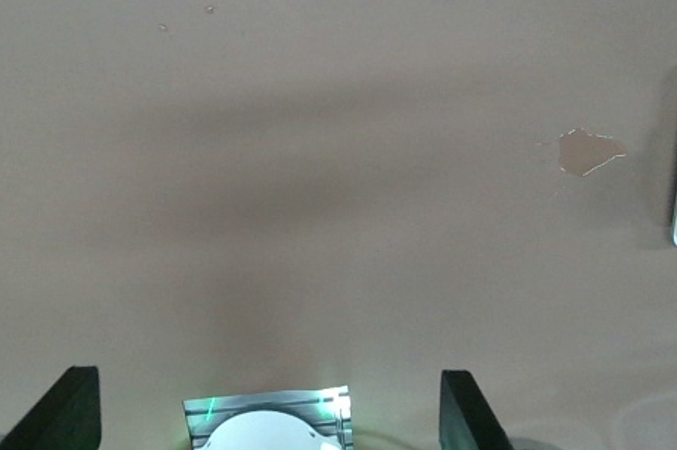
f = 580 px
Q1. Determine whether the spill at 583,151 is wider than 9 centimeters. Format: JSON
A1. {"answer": false}

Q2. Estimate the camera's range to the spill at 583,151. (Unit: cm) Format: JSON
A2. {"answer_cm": 58.1}

